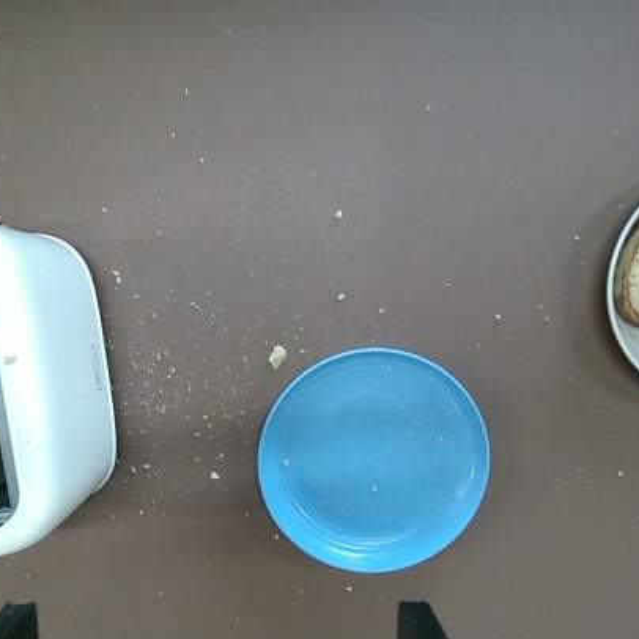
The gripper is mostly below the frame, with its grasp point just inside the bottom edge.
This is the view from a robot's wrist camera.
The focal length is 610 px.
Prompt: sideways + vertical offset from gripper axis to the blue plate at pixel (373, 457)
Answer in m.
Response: right by 0.112 metres, down by 0.036 metres

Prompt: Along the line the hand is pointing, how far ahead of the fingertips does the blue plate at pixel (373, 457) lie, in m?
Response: 0.377 metres

